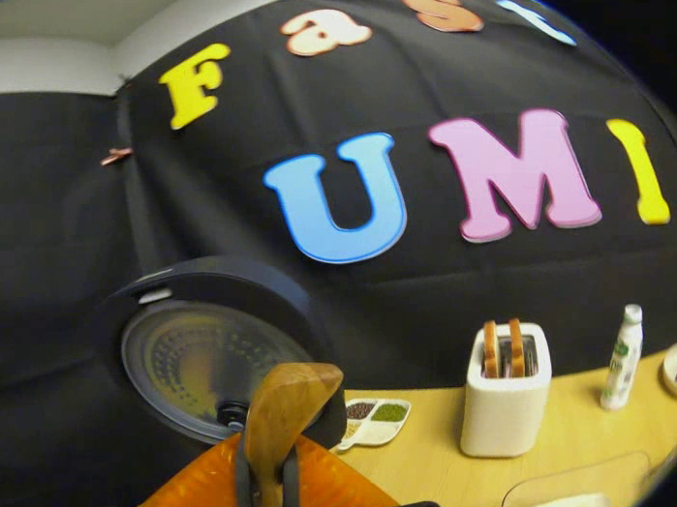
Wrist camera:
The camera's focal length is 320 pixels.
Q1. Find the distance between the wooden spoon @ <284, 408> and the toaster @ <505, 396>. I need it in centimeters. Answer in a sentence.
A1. Going straight from the wooden spoon @ <284, 408> to the toaster @ <505, 396> covers 38.3 cm.

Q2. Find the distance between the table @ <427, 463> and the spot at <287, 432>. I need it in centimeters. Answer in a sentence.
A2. Going straight from the table @ <427, 463> to the spot at <287, 432> covers 45.4 cm.

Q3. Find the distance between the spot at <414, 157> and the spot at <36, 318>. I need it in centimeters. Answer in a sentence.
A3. Going straight from the spot at <414, 157> to the spot at <36, 318> covers 113.7 cm.

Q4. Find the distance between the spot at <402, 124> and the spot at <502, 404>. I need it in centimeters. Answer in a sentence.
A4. Going straight from the spot at <402, 124> to the spot at <502, 404> covers 65.8 cm.

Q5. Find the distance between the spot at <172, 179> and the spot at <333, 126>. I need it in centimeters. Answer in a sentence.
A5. Going straight from the spot at <172, 179> to the spot at <333, 126> covers 47.5 cm.

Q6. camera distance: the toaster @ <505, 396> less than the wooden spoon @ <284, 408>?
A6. no

